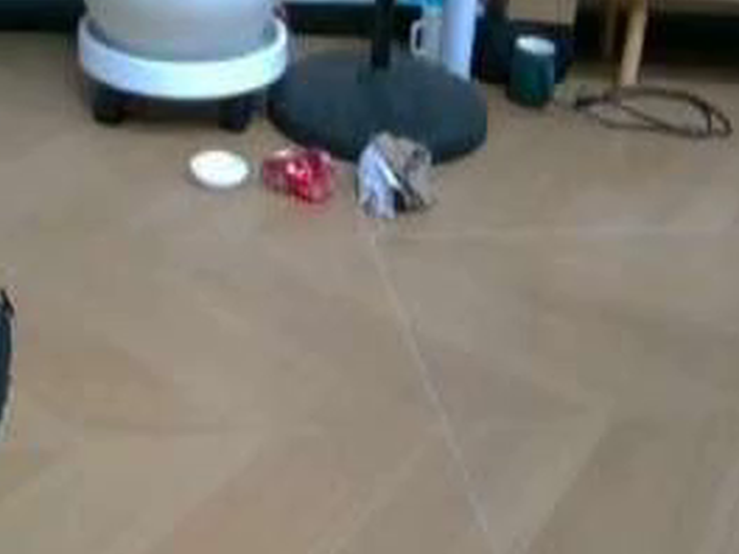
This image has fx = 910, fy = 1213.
- pixel column 250, row 225 depth (from camera): 137 centimeters
- dist pixel column 729, row 62 to pixel column 205, row 222: 145 centimeters
- measured depth of pixel column 205, row 222: 137 centimeters
